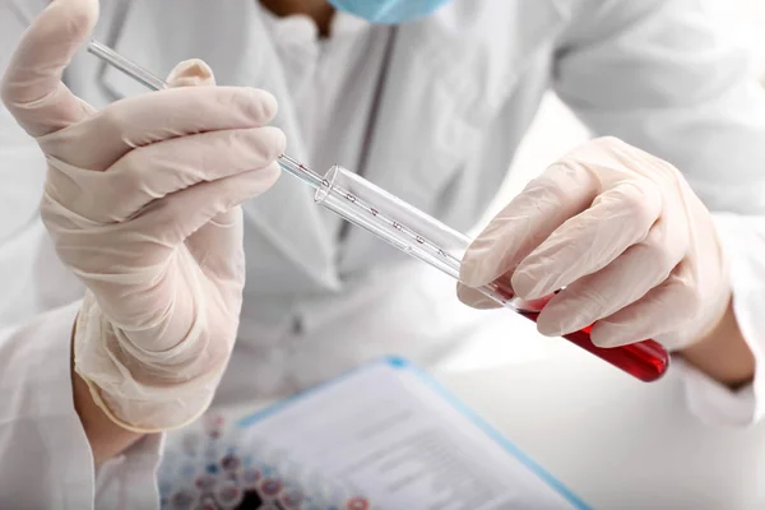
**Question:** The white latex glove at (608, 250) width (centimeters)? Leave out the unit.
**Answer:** 9.9

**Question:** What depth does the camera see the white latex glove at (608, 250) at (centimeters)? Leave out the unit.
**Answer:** 46.8

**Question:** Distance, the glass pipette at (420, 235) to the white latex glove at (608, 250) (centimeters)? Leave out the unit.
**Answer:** 7.6

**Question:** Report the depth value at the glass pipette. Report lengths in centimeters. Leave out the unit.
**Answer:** 48.3

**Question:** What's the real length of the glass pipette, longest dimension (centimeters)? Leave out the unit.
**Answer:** 26.7

